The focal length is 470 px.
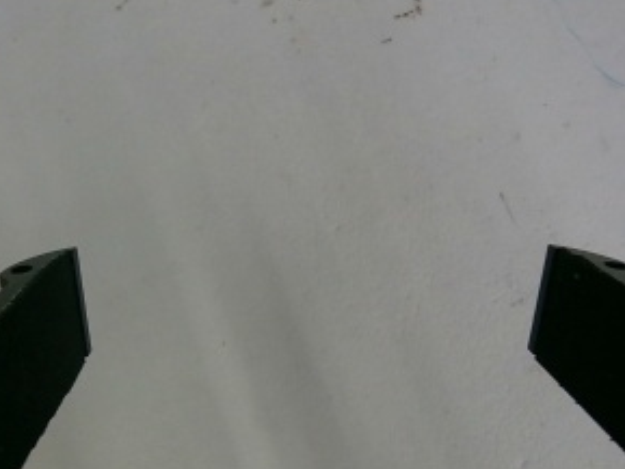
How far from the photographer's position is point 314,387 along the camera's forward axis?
19.2 cm

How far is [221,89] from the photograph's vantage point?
0.204m

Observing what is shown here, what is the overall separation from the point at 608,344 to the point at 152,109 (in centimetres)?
18.2

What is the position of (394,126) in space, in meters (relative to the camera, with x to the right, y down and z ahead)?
(0.034, -0.046, 0.208)

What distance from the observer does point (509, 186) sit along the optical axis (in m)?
0.209

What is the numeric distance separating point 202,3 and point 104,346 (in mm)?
158

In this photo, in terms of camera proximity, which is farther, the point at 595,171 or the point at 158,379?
the point at 595,171

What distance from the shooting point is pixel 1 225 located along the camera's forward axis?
189mm

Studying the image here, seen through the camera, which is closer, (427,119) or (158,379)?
(158,379)

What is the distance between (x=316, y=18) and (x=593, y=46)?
121mm

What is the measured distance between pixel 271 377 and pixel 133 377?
0.057 meters

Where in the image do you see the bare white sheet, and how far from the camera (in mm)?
(286, 139), 203 mm

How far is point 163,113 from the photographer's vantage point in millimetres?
201

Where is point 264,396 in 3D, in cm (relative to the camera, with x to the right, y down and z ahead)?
(-2.0, 6.6, 19.0)

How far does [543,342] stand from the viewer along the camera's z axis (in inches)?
4.04

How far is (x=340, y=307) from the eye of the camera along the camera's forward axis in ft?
0.645

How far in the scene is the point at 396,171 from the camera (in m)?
0.205
